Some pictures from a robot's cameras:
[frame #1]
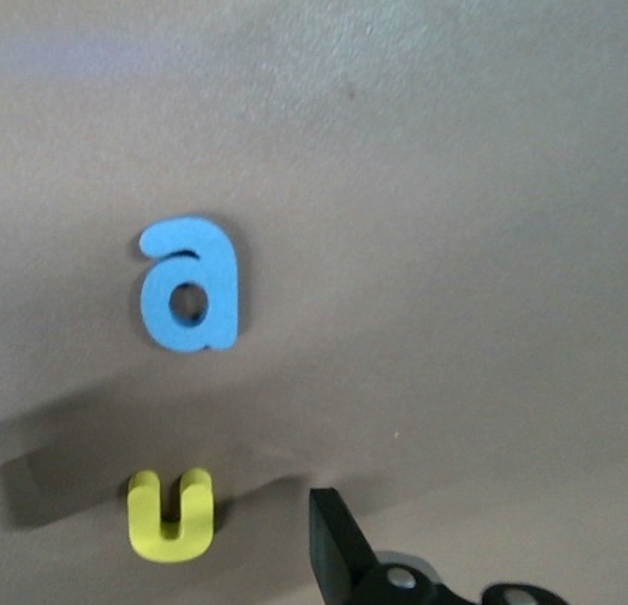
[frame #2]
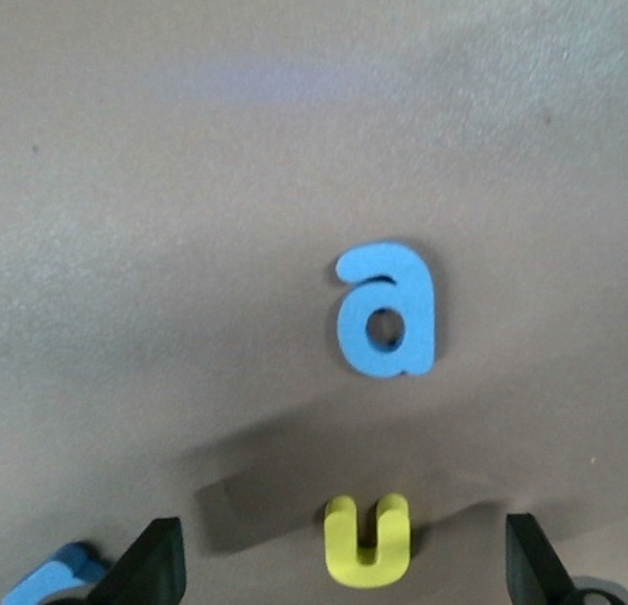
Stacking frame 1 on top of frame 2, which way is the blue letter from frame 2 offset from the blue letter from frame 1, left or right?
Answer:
Right.
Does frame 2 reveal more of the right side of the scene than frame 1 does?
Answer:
No.
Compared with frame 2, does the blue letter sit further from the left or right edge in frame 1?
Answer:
Right.
